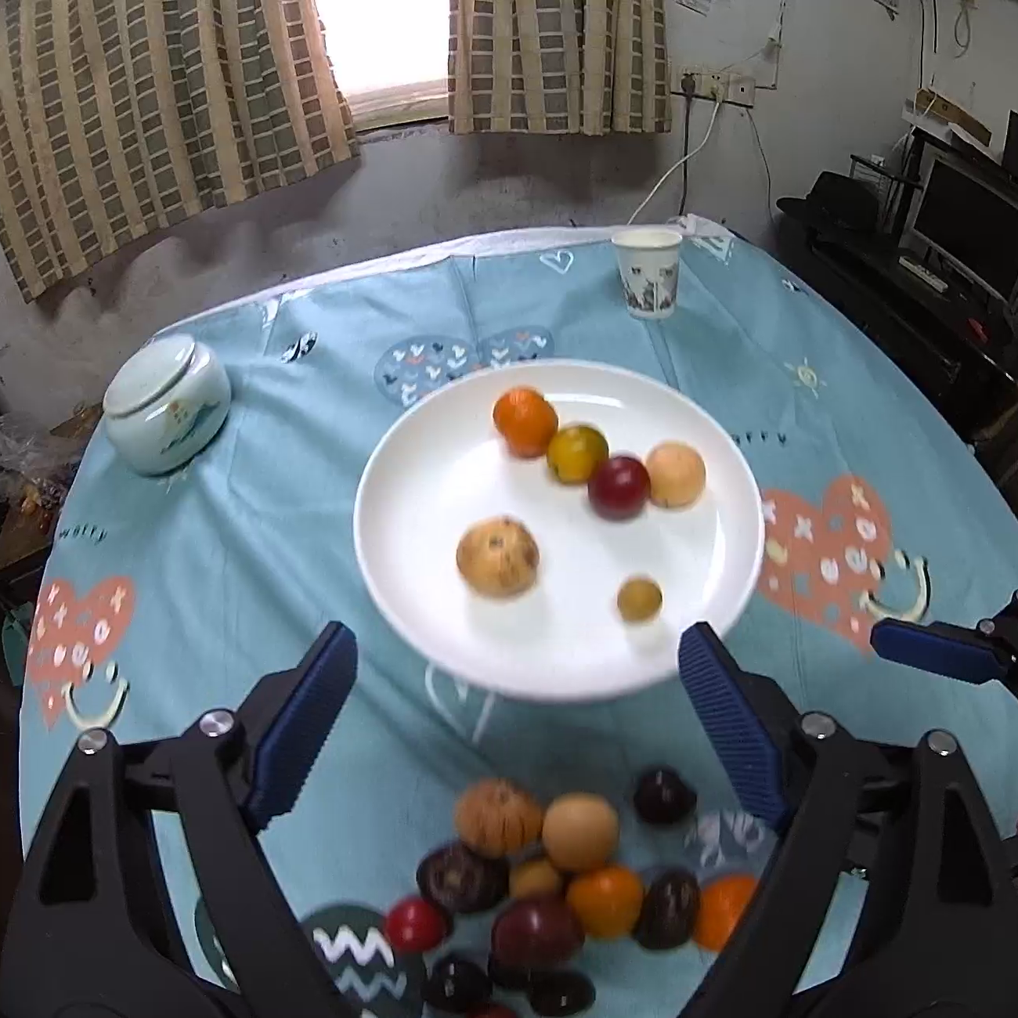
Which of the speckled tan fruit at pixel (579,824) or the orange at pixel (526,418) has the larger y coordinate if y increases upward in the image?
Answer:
the orange
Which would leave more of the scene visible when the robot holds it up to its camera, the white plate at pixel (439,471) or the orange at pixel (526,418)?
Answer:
the orange
